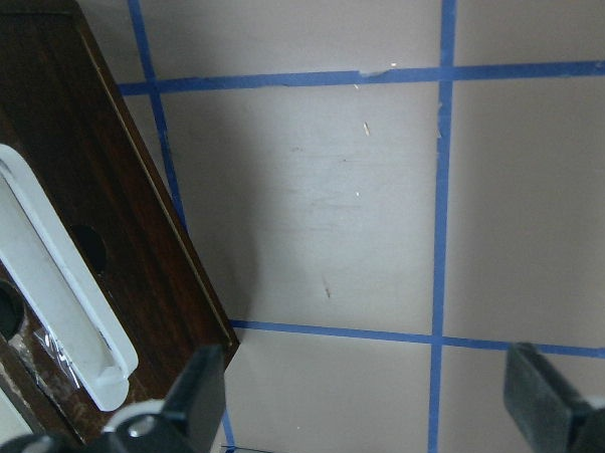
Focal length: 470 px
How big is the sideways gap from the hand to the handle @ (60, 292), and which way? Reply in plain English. For the fingers to line up with the handle @ (60, 292), the hand should shift 7.0 in to the left.
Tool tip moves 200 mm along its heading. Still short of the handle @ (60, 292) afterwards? no
